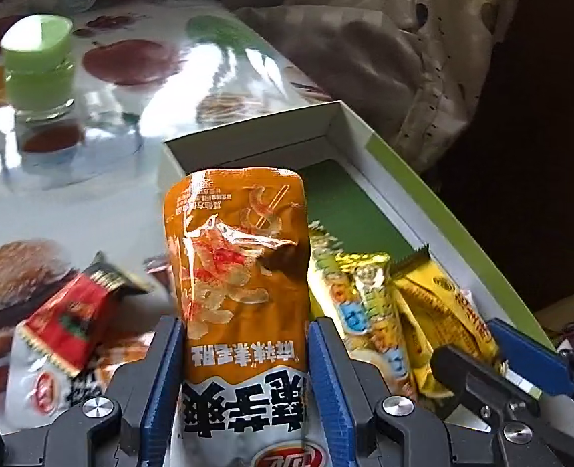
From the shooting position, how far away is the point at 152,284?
20.6 centimetres

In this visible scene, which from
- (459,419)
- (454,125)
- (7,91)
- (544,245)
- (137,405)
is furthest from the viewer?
(544,245)

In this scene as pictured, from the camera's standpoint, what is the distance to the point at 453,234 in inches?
10.22

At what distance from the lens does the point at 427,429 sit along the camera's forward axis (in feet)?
0.237

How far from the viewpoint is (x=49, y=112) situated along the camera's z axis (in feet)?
0.812

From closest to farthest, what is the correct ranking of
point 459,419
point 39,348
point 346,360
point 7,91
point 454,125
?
point 346,360, point 39,348, point 459,419, point 7,91, point 454,125

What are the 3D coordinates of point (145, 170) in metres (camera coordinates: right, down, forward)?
(-0.091, -0.041, 0.252)

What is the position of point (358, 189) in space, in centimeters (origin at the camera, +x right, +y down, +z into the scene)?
(5.2, -3.1, 29.4)

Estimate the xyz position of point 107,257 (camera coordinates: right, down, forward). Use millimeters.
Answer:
(-97, 13, 208)

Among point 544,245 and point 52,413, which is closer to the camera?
point 52,413

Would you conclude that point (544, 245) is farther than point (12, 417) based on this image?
Yes

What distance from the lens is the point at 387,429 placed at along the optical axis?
76 millimetres

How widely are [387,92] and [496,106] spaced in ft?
1.149

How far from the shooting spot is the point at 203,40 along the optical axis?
0.373 m

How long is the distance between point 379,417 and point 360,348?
108mm

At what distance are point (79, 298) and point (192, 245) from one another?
0.083 m

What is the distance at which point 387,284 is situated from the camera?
8.69 inches

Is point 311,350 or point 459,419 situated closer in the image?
point 311,350

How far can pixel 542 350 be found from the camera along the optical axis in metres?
0.159

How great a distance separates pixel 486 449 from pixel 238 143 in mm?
230

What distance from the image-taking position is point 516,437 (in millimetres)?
67

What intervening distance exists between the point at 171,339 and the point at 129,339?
0.091 m

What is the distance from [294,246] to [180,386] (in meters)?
0.057
